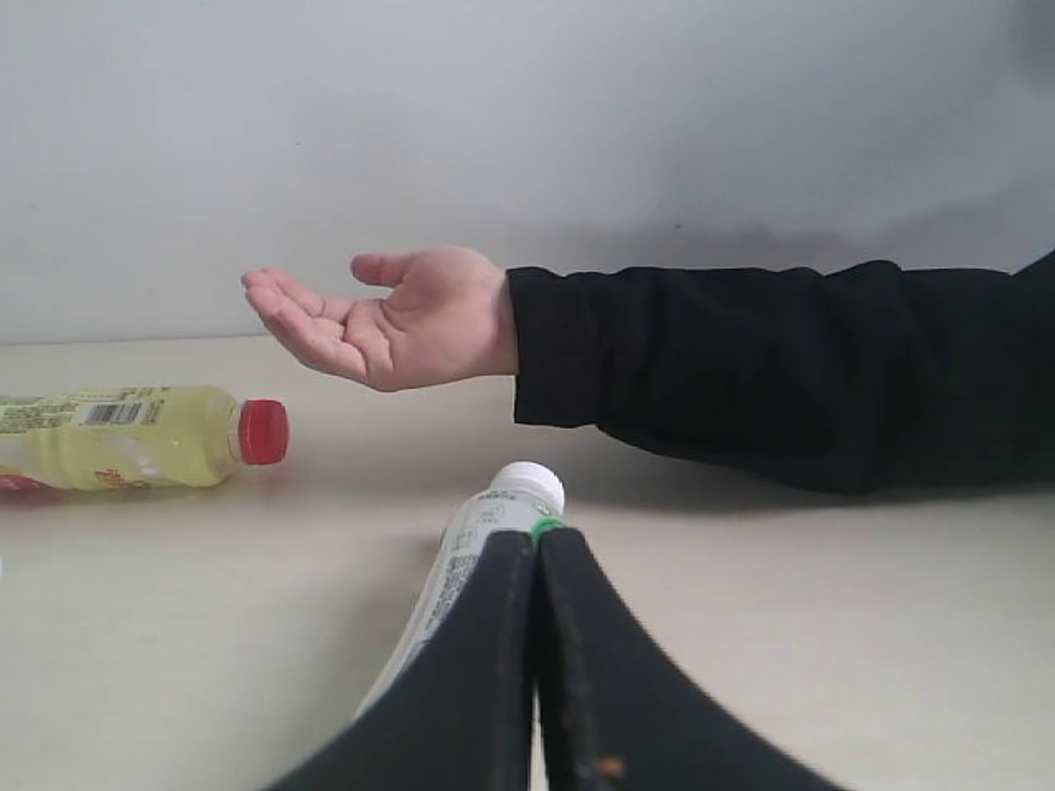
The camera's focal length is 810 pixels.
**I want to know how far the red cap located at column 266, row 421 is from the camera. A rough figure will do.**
The camera is 50 centimetres from the red cap located at column 266, row 421.

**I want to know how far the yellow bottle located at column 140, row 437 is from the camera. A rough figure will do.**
The camera is 48 centimetres from the yellow bottle located at column 140, row 437.

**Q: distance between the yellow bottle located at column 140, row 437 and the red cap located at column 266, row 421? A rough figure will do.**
About 7 centimetres apart.

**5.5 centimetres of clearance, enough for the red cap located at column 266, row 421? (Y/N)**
Y.

